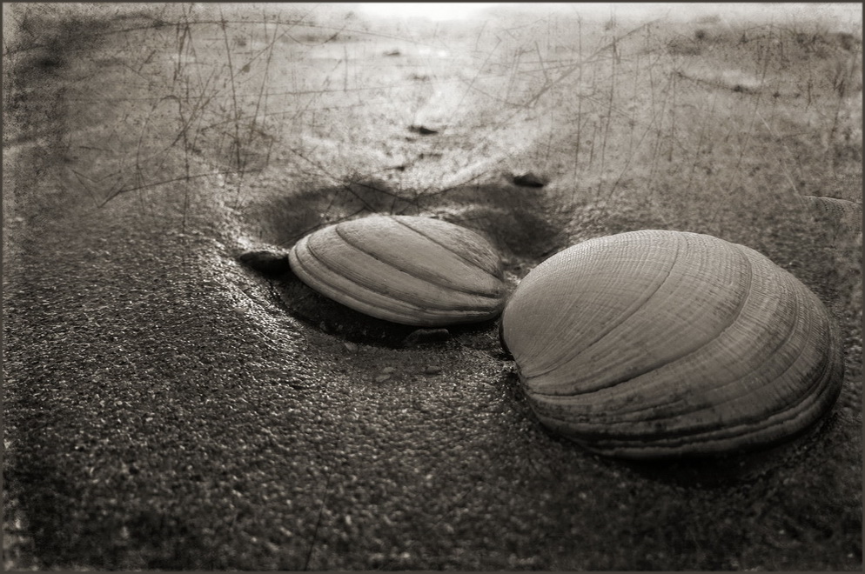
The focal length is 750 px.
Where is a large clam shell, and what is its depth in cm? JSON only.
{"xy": [671, 345], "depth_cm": 10.7}
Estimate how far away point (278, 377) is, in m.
0.122
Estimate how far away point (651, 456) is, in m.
0.105
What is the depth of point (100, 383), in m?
0.120
